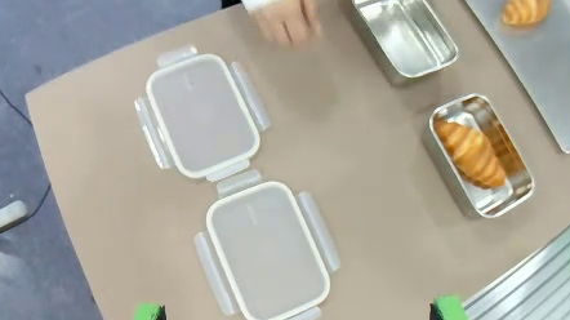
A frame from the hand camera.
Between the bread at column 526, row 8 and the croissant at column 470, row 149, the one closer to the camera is the croissant.
